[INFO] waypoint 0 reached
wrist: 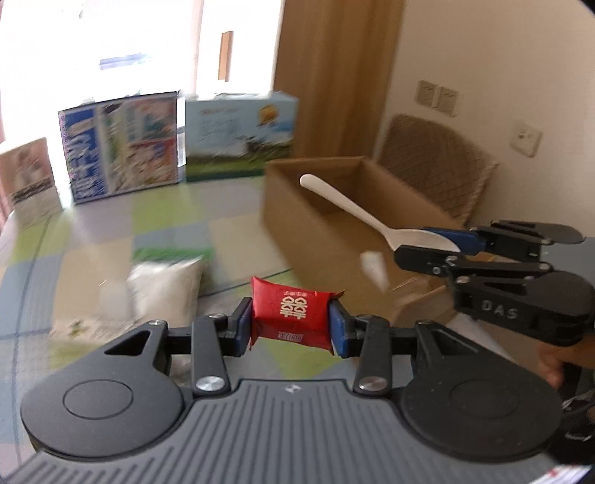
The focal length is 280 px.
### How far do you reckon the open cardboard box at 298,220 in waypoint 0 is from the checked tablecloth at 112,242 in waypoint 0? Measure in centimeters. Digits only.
33.1

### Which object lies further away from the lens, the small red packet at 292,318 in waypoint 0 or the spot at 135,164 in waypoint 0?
spot at 135,164 in waypoint 0

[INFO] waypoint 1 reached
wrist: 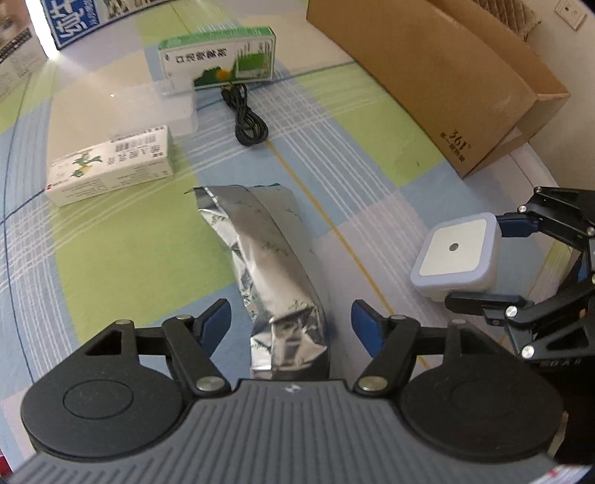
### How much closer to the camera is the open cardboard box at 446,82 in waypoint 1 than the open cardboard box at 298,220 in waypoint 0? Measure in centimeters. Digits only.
17.4

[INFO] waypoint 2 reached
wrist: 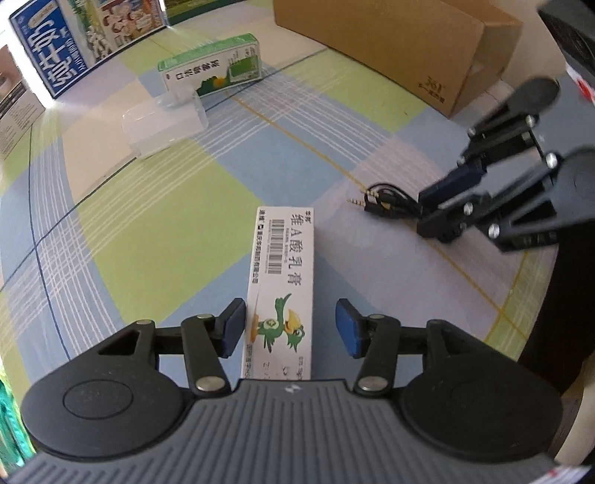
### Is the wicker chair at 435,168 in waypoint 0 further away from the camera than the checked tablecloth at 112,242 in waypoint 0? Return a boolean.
true

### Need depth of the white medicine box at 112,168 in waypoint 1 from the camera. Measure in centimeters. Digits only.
18.0

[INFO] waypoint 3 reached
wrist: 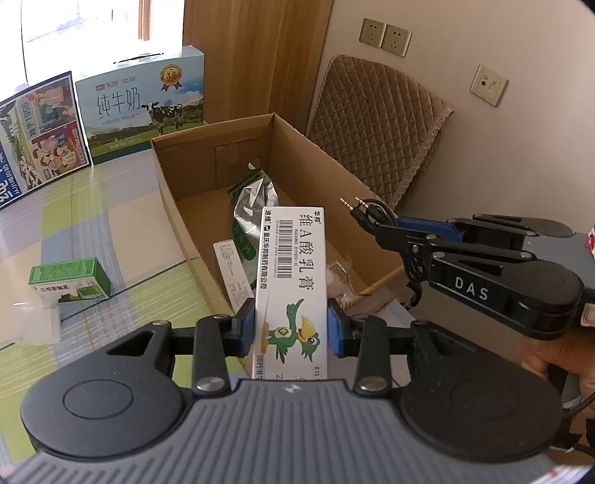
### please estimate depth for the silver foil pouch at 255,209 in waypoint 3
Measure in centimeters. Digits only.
39.9

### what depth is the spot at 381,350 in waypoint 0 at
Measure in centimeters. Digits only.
7.4

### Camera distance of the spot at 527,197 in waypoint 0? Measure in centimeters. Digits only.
58.5

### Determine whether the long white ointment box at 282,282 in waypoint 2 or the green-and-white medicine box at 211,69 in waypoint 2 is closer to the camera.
long white ointment box

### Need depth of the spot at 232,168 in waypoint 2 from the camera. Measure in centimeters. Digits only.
23.4

